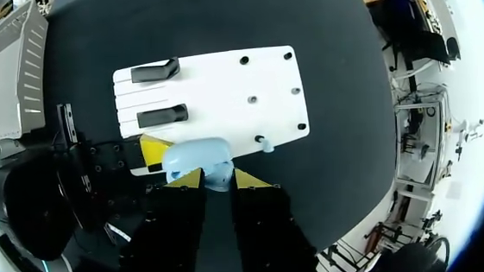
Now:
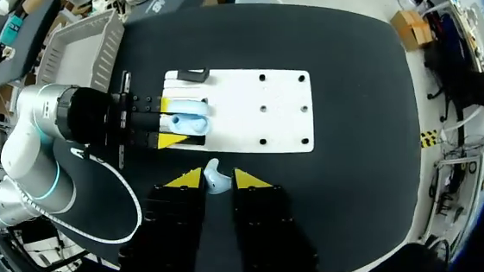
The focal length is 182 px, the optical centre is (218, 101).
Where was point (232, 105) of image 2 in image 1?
[214, 102]
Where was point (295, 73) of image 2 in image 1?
[279, 50]
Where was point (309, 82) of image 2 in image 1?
[295, 59]
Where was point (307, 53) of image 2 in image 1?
[285, 25]
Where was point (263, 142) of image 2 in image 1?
[258, 138]
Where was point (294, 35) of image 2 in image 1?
[269, 4]
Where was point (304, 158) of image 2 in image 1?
[301, 144]
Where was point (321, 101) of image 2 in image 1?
[310, 79]
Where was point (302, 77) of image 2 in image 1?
[288, 54]
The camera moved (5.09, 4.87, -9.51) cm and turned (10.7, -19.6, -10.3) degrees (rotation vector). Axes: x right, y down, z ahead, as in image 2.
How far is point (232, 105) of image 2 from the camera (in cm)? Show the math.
Same point in image 1: (214, 102)
Lens distortion: small
With the camera's turn undone = (214, 102) rotated by (-10.7, 19.6, 10.3) degrees = (275, 143)
Parallax in x = 275 − 232 = 43 px
Pixels from centre = 275 − 218 = 57 px
Depth = (focal length × move right − pixels from centre × move ahead) / parallax = (182 × 5.09 − 57 × (-9.51)) / 43 = (926.38 − (-542.07)) / 43 = 1468.45 / 43 = 34.1 cm
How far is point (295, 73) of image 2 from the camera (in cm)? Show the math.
Same point in image 1: (279, 50)
Lens distortion: too large to triangulate
Depth ≈ 34.0 cm
